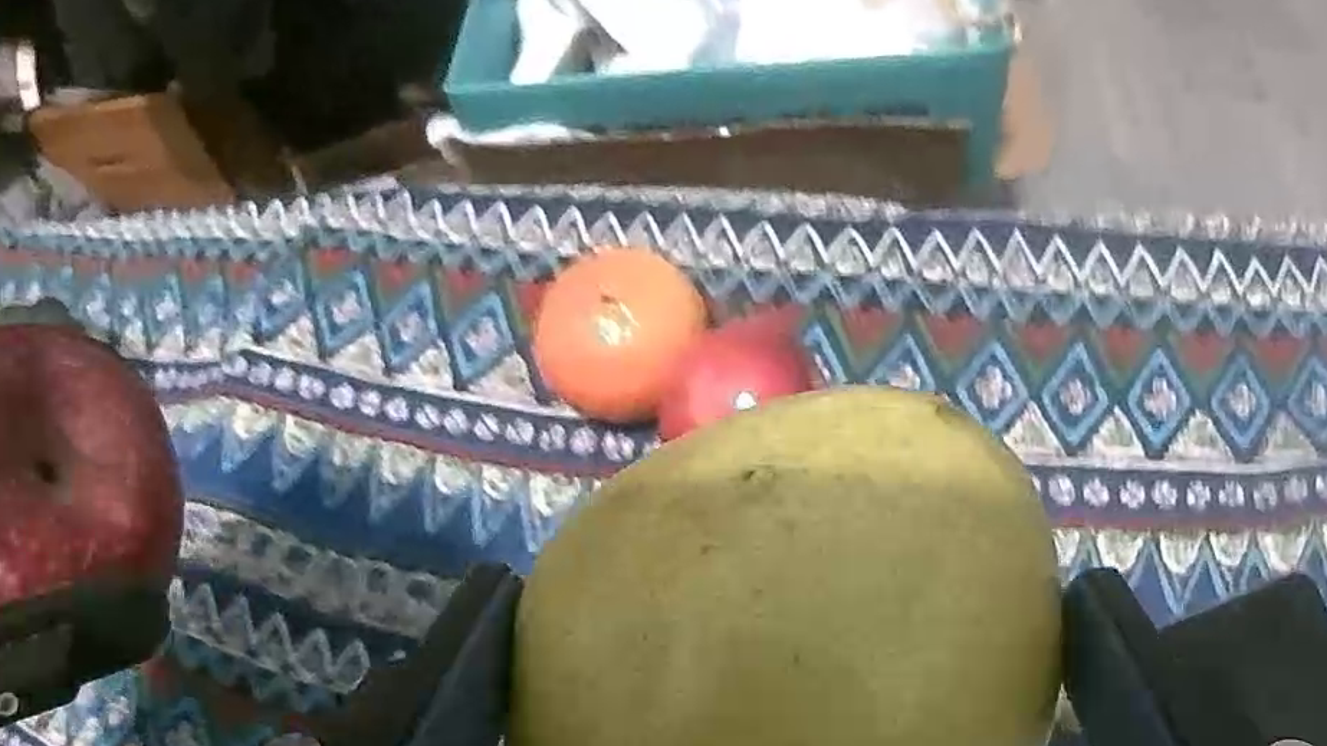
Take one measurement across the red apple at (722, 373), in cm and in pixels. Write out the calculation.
Real span ≈ 4.7 cm
Edges: (664, 395), (796, 347)
Apparent span = √((796 - 664)² + (395 - 347)²) = 140 px
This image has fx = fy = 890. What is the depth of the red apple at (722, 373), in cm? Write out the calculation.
Distance = focal length × real span / apparent span = 890 × 4.7 / 140 = 29.9 cm
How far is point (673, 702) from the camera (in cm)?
8.7
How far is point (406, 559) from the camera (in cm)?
31.6
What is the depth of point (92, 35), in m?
0.571
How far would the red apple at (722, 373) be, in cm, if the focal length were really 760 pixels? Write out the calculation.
Distance = focal length × real span / apparent span = 760 × 4.7 / 140 = 25.5 cm
